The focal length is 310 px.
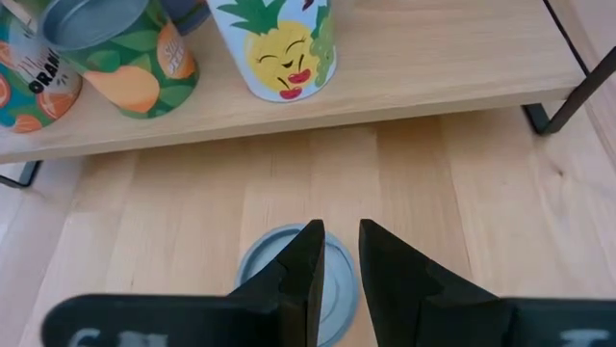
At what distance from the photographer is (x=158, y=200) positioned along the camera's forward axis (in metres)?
0.234

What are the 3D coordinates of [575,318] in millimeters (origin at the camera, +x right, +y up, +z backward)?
(30, -16, -35)

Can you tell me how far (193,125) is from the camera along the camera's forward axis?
19.9 centimetres

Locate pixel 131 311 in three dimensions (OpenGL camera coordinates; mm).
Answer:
(-21, -15, -35)

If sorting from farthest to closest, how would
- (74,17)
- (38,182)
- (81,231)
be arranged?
(38,182)
(81,231)
(74,17)

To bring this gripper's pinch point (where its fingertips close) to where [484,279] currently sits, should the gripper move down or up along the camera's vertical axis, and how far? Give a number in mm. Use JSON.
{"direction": "down", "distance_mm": 40}

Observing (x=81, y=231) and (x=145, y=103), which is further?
(x=81, y=231)

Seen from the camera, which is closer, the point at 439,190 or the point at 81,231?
the point at 439,190

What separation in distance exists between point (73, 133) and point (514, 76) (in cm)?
28.6

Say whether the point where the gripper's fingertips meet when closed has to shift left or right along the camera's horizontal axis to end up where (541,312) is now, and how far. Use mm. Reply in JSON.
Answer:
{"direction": "right", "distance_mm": 16}

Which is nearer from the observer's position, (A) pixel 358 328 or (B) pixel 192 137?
(A) pixel 358 328

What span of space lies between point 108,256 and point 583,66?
1.079 ft

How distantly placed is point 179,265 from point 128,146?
87 mm

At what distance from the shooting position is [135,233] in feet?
0.736

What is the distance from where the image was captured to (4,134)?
22.0 cm

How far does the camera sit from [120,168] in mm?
253

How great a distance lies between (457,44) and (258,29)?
5.08 inches

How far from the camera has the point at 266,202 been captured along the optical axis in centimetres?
22.0

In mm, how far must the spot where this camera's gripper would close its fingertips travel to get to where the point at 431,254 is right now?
104

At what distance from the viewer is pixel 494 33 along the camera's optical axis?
0.196 metres

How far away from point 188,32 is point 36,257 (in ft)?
0.664

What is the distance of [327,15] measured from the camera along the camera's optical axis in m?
0.164

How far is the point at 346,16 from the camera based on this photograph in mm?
222

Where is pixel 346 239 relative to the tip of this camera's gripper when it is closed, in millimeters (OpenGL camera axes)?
(12, -21, -90)

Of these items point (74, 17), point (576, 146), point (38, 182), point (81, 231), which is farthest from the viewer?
point (38, 182)

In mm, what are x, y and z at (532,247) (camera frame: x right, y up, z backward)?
(131, -41, -181)

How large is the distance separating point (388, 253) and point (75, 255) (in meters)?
0.243
